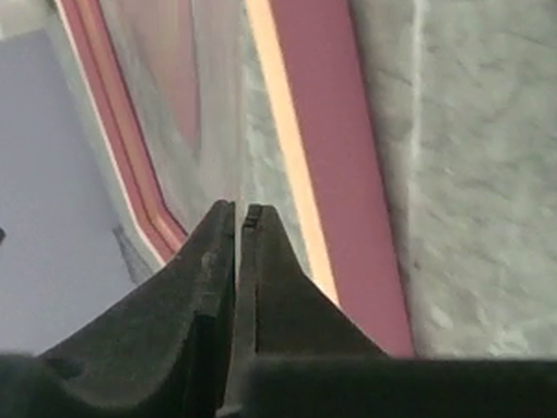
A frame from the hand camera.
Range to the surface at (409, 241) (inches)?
Estimated at 8.6 in.
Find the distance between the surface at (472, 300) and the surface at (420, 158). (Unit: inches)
Just about 1.5 in.
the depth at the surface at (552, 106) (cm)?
14.0 cm.
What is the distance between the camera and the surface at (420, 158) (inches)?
That's 7.6 in.
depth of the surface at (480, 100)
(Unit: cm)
About 15.9 cm.
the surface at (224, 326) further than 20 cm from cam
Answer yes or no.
No
